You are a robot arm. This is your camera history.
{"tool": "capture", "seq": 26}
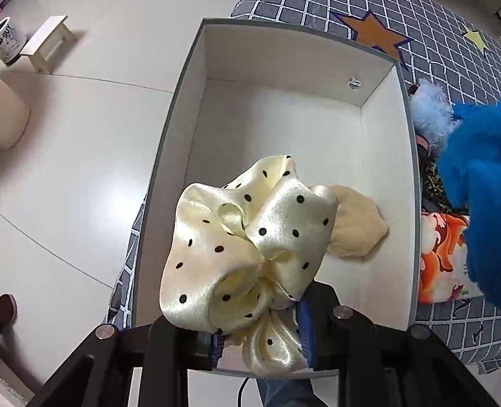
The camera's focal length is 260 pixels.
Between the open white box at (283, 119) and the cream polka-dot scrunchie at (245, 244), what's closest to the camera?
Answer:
That would be the cream polka-dot scrunchie.
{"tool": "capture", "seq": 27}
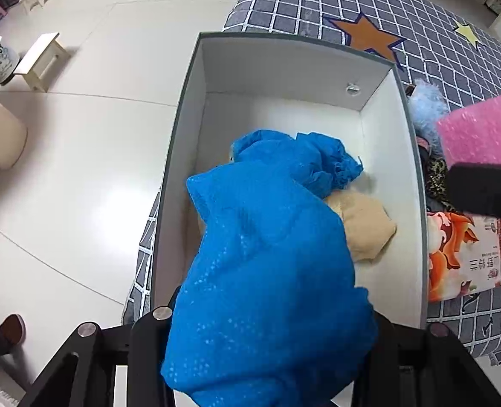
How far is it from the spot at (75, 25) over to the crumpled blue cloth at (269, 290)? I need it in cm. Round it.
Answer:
It's about 197 centimetres.
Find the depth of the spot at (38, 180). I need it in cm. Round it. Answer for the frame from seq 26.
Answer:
About 84 centimetres.
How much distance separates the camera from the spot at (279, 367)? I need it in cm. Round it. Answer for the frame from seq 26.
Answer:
Approximately 9 centimetres.
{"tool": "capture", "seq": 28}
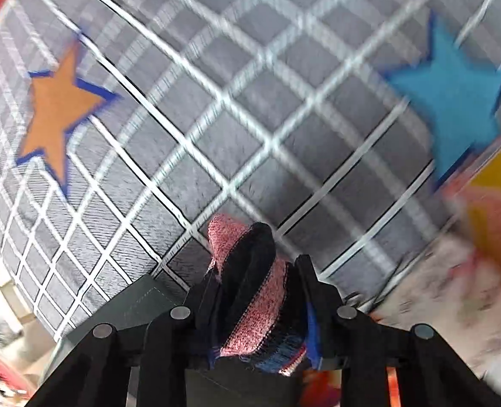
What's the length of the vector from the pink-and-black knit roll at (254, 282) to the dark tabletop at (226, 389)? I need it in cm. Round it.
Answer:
About 9 centimetres apart.
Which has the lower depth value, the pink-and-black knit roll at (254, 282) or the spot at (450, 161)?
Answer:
The pink-and-black knit roll at (254, 282) is closer.
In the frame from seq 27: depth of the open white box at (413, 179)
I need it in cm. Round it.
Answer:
The camera is 20 centimetres from the open white box at (413, 179).
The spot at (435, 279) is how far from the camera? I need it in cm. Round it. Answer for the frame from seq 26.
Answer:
I'd say 20 centimetres.
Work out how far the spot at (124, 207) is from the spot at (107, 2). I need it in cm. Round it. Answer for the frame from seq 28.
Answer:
~20 centimetres
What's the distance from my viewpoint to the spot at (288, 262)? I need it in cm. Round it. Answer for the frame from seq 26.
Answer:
Close to 8 centimetres.
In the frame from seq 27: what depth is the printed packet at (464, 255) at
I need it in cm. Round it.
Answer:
Roughly 20 centimetres from the viewpoint.
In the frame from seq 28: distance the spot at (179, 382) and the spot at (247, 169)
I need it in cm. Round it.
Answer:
Just about 14 centimetres.
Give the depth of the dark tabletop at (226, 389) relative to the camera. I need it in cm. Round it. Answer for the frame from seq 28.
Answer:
Close to 12 centimetres.
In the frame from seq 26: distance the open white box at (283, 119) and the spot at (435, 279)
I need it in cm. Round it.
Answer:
I'd say 24 centimetres.
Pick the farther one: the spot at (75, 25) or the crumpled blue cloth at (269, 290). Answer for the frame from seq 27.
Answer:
The spot at (75, 25), it's more distant.
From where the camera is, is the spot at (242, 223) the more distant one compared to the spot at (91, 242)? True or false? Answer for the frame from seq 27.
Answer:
False.
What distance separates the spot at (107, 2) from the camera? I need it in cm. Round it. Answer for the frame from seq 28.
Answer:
Somewhere near 17 centimetres.
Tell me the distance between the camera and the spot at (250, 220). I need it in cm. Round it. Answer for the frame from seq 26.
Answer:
Approximately 8 centimetres.
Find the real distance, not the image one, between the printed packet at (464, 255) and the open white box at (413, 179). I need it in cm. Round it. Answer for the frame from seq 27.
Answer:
My estimate is 11 centimetres.
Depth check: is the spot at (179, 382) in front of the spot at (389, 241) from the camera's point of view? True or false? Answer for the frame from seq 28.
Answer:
True.
